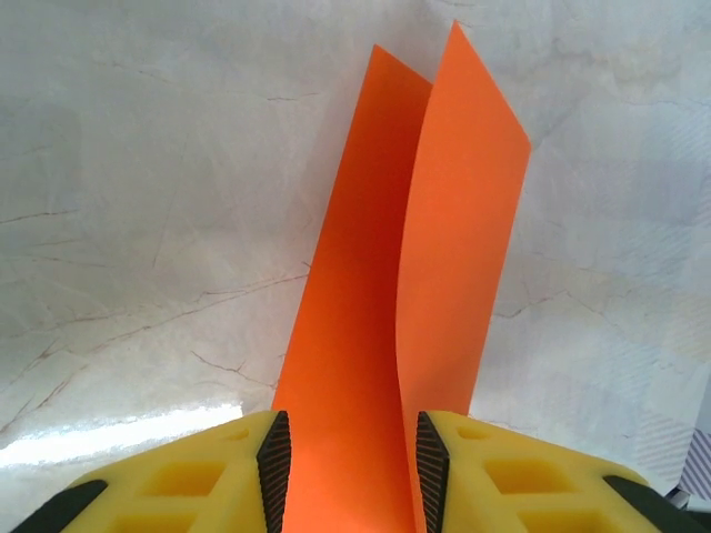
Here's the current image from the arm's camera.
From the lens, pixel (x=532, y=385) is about 9.8 in away.
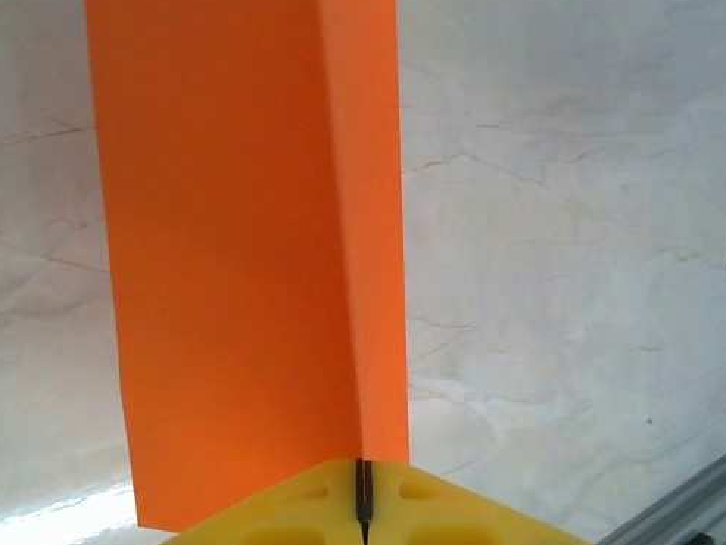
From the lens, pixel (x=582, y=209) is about 13.2 in away.
